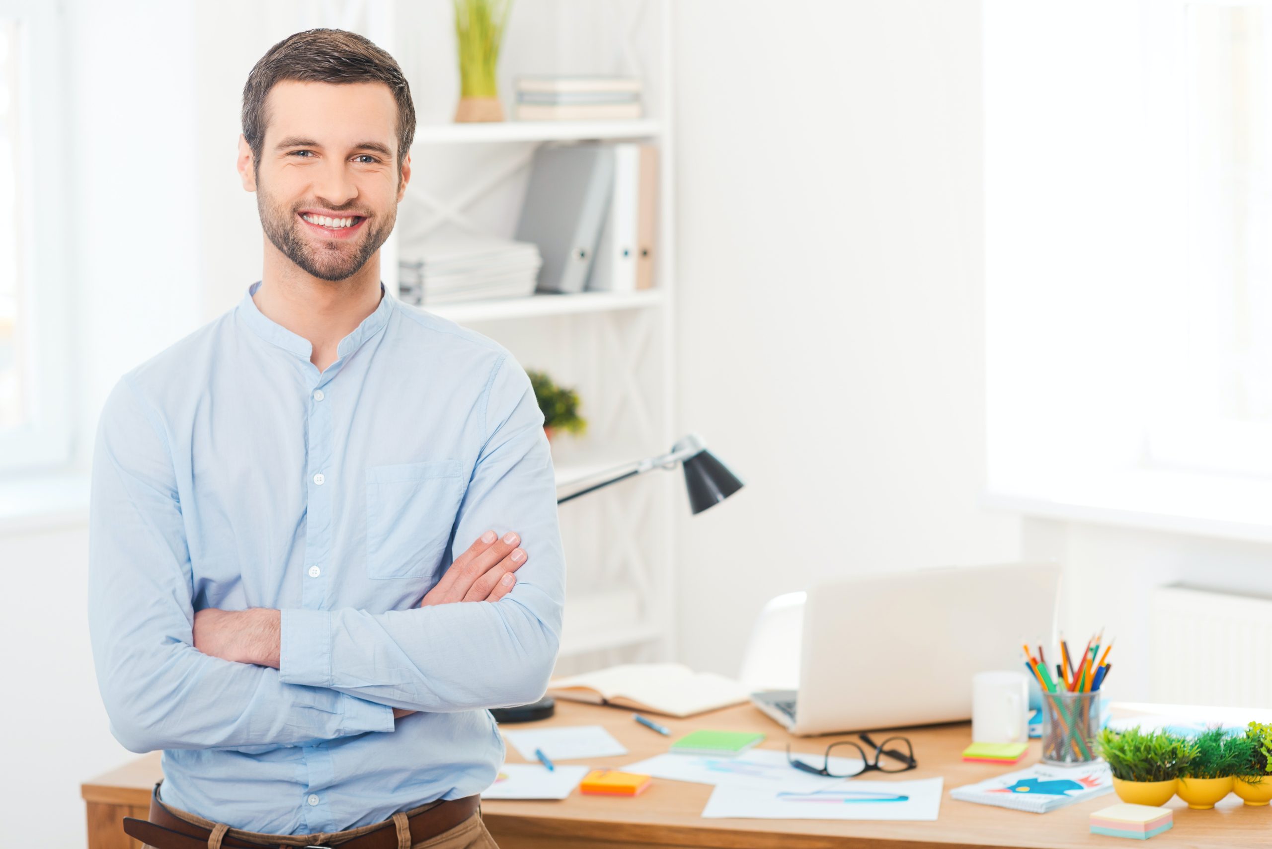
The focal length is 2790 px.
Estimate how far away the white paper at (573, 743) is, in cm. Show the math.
Edges: (512, 745), (617, 740)
True size ≈ 16.4 cm
Size in the image = √((617 − 512)² + (745 − 740)²) = 105 px
Depth = focal length × true size / size in the image = 2790 × 16.4 / 105 = 435.8 cm
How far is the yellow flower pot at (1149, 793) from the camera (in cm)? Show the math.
Edges: (1113, 786), (1177, 788)
True size ≈ 8.2 cm
Size in the image = √((1177 − 1113)² + (788 − 786)²) = 64 px
Depth = focal length × true size / size in the image = 2790 × 8.2 / 64 = 357.5 cm
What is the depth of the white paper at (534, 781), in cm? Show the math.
Edges: (480, 794), (588, 767)
True size ≈ 15.8 cm
Size in the image = √((588 − 480)² + (794 − 767)²) = 111 px
Depth = focal length × true size / size in the image = 2790 × 15.8 / 111 = 397.1 cm
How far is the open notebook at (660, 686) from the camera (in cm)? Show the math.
Edges: (548, 688), (749, 695)
True size ≈ 34.7 cm
Size in the image = √((749 − 548)² + (695 − 688)²) = 201 px
Depth = focal length × true size / size in the image = 2790 × 34.7 / 201 = 481.7 cm
